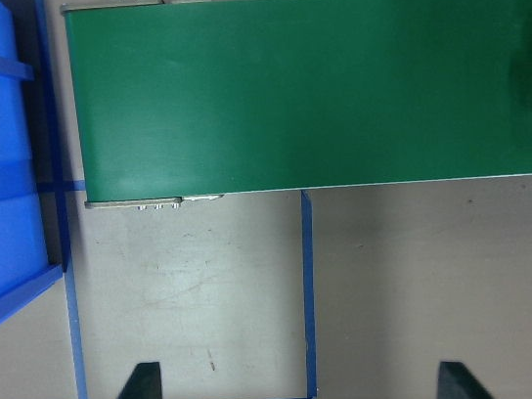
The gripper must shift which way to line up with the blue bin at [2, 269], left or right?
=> left
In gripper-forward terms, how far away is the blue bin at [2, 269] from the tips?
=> about 0.206 metres
